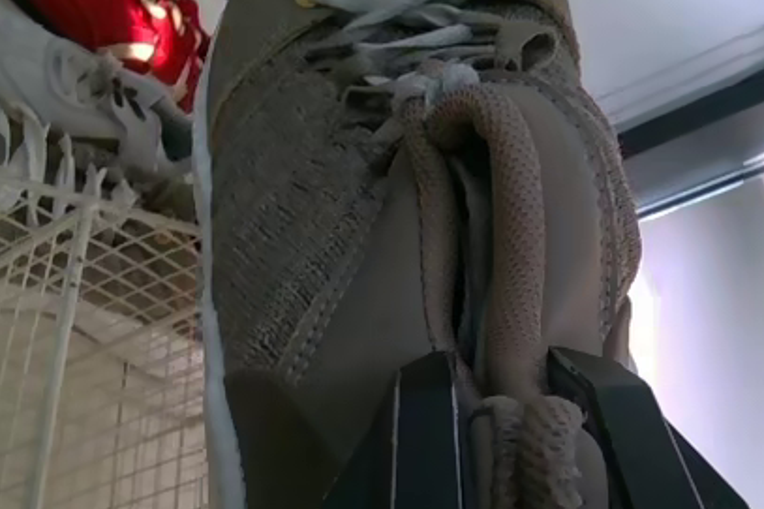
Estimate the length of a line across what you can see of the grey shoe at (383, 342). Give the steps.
Actual size ≈ 6.5 cm
Edge pixels: (207, 346), (626, 338)
Size in pixels = sqrt((626 - 207)^2 + (346 - 338)^2) = 419 px
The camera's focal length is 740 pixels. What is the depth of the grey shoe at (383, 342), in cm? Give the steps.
Depth = focal length * actual size / size in pixels = 740 * 6.5 / 419 = 11.5 cm
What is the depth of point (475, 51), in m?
0.140
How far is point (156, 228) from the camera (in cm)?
40.7
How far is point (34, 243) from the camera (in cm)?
36.0
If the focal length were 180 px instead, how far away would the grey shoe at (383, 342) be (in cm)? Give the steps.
Depth = focal length * actual size / size in pixels = 180 * 6.5 / 419 = 2.8 cm
